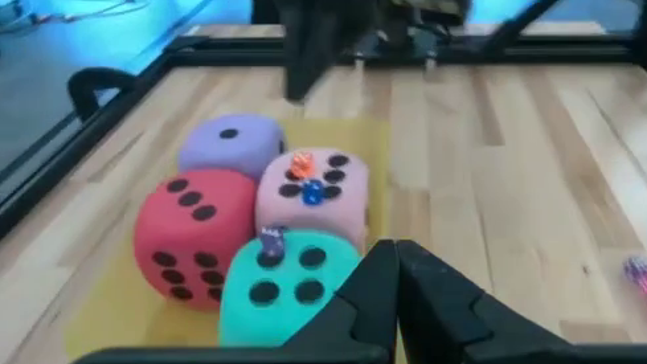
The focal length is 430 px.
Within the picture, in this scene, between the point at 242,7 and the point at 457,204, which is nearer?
the point at 457,204

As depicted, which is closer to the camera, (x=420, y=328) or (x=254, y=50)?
(x=420, y=328)

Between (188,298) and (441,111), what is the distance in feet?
1.217

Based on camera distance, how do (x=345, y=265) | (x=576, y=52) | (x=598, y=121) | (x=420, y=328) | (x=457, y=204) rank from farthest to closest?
(x=576, y=52), (x=598, y=121), (x=457, y=204), (x=345, y=265), (x=420, y=328)

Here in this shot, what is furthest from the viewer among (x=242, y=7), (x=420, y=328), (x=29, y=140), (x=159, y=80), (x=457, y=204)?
(x=242, y=7)

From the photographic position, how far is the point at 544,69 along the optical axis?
59.9 cm

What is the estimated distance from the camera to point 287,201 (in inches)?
11.97

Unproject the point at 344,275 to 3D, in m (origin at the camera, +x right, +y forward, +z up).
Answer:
(0.013, 0.250, -0.055)

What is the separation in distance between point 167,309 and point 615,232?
0.381 m

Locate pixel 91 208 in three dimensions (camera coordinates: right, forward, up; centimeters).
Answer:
(-23.3, 45.4, -2.7)

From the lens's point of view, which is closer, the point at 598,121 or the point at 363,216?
the point at 363,216

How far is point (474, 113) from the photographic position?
52.7cm

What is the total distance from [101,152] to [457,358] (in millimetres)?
556

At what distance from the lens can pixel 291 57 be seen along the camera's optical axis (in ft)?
0.888

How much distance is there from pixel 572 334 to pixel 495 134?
25.9 centimetres

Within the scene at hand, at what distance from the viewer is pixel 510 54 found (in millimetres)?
617

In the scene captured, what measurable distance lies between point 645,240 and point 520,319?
37.4 cm

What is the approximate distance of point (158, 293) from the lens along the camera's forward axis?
0.357 metres

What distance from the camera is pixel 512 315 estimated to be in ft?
0.212

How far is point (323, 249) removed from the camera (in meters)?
0.266

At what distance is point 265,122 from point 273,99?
212 mm

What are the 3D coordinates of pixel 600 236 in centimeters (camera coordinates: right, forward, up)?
(24.2, 35.3, -4.7)

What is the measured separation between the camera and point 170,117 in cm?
58.7
